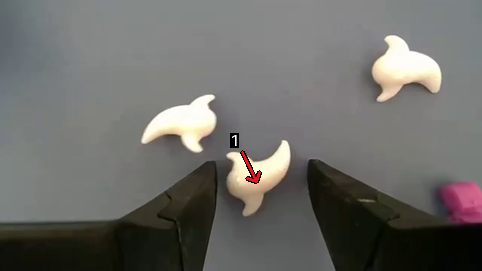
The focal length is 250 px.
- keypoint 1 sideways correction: 0.004 metres left
